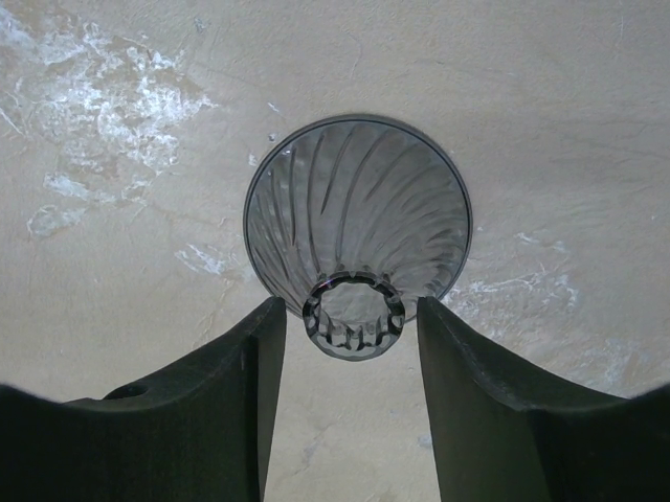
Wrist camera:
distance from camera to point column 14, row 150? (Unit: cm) 21.7 centimeters
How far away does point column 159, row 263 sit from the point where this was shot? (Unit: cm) 23.3 centimeters
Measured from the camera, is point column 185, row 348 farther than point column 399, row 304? Yep
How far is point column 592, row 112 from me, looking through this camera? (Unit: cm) 19.5 centimeters
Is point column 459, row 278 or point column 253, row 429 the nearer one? Point column 253, row 429
